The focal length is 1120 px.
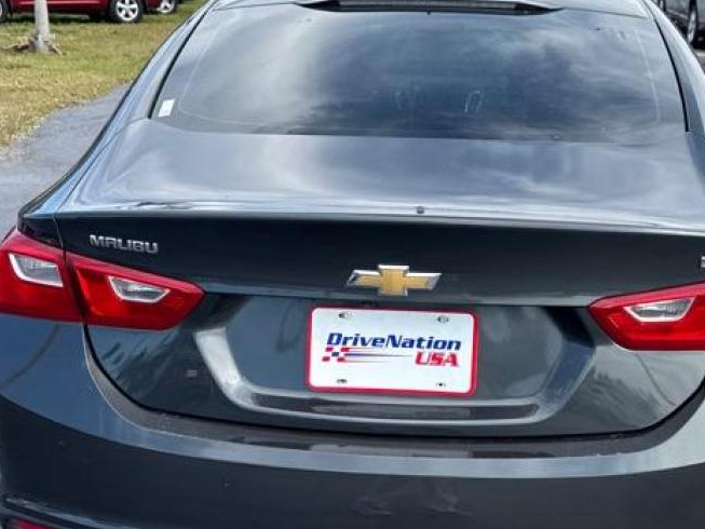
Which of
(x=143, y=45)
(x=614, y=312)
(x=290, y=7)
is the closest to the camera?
(x=614, y=312)

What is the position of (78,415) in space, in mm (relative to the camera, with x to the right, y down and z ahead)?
(-567, 313, 2326)

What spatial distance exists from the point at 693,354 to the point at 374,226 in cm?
68

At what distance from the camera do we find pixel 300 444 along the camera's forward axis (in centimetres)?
223

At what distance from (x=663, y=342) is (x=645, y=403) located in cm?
13

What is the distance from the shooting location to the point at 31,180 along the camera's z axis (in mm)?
8165

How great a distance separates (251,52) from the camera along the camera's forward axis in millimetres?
3159

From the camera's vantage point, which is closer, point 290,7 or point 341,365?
point 341,365

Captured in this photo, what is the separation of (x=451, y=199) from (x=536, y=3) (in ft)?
4.00

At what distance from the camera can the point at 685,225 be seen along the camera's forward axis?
87.6 inches

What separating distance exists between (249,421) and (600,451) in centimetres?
70

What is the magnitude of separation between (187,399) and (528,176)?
881 mm

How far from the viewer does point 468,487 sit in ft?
7.10

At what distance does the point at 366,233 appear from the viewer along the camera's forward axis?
2.18 m

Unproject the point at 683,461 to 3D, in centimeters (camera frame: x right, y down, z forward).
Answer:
(65, 39, 217)

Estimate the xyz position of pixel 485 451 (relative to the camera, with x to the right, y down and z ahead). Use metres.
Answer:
(0.26, 0.37, 2.19)

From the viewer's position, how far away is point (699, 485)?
2.18m

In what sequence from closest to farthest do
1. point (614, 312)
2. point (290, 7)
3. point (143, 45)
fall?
1. point (614, 312)
2. point (290, 7)
3. point (143, 45)

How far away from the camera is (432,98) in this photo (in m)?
2.90

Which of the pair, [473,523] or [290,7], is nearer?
[473,523]

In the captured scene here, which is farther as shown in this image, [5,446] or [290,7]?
[290,7]

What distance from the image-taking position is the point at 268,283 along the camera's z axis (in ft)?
7.25

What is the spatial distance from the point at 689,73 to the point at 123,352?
1688mm
